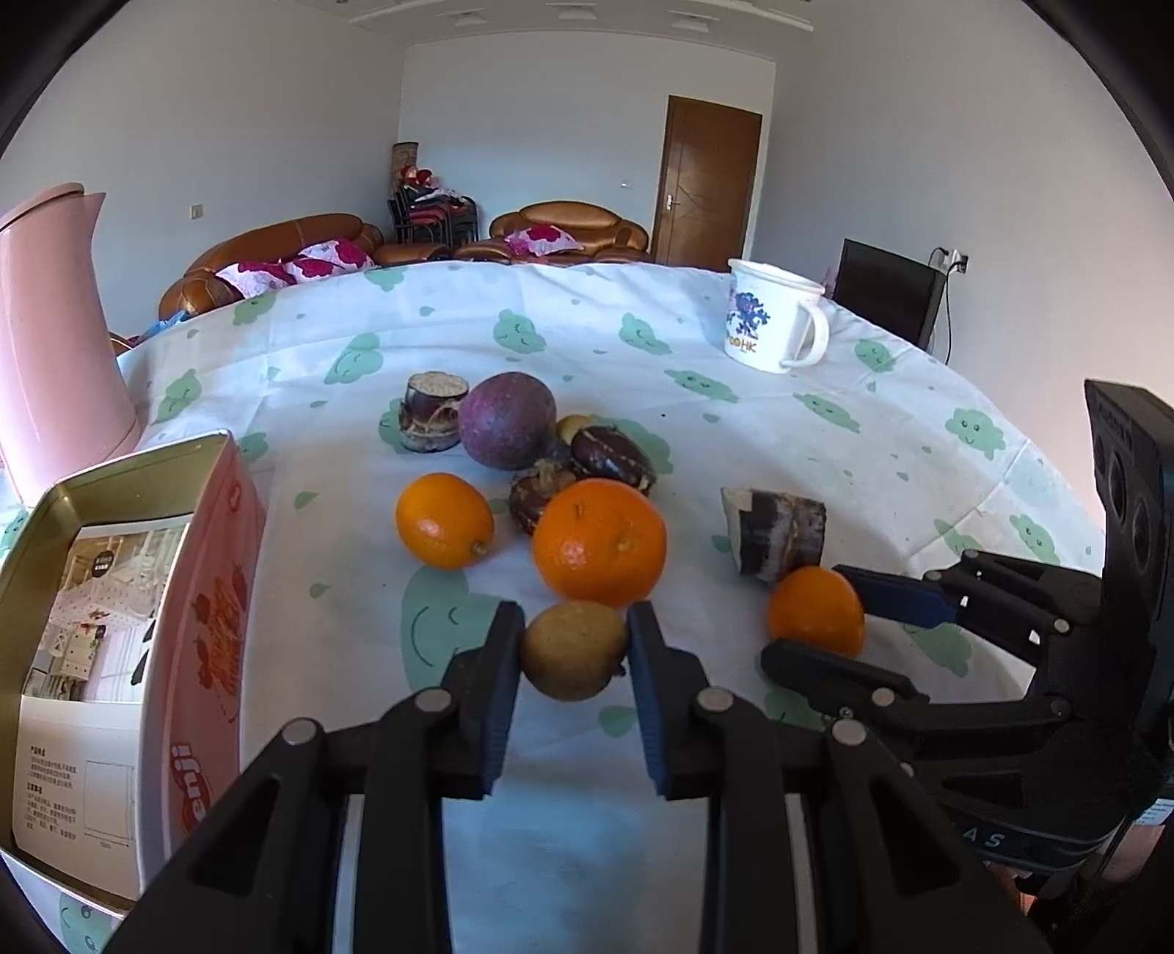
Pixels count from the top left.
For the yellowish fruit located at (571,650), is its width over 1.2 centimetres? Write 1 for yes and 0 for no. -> 1
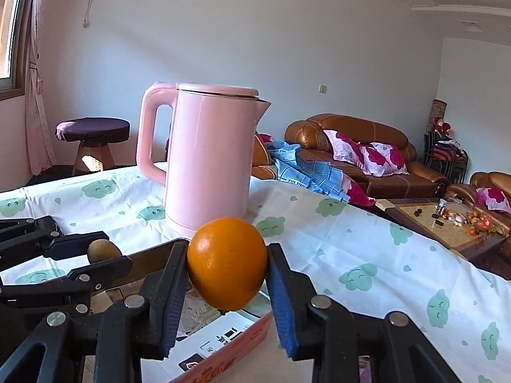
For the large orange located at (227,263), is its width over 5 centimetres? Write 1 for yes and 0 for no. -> 0
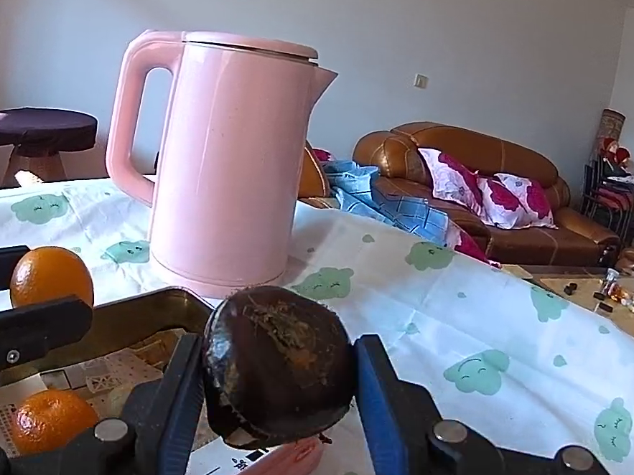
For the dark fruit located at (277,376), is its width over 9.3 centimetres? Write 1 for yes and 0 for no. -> 0
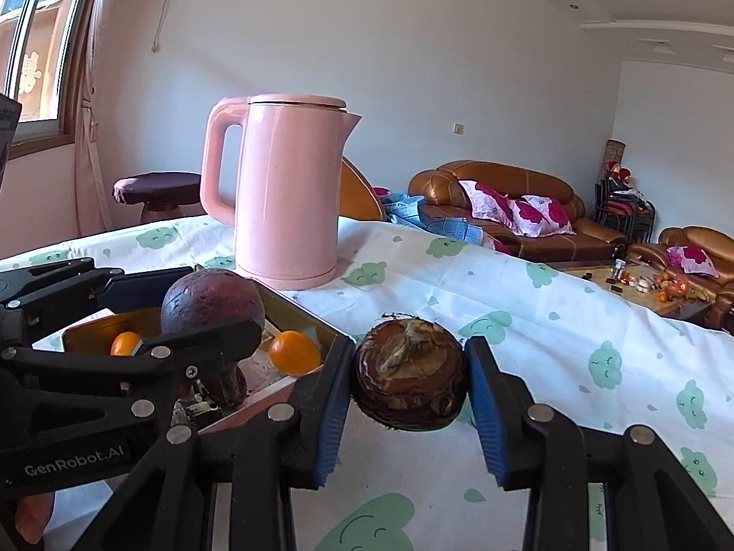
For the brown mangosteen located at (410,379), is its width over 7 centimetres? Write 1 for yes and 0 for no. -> 0
